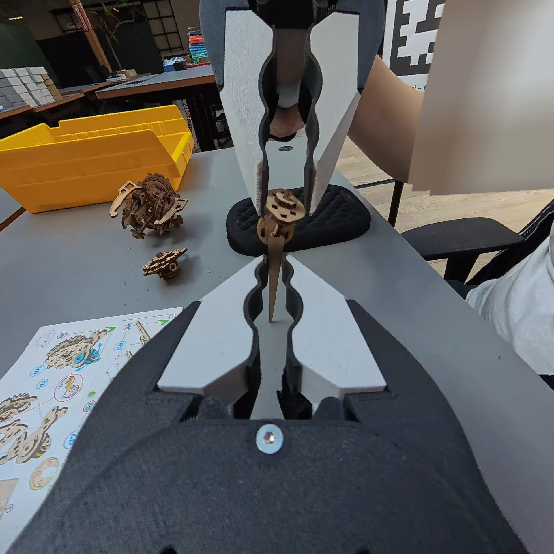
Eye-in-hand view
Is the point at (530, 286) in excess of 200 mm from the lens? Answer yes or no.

Yes

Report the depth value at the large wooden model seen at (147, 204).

320 mm

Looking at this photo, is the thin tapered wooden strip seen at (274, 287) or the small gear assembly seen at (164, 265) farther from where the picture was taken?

The small gear assembly

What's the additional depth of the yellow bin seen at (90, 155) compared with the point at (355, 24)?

244 mm

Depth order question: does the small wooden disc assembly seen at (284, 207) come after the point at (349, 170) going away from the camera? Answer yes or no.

No

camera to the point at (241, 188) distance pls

414 mm

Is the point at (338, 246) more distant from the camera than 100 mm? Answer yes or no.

Yes

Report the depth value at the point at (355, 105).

120 mm

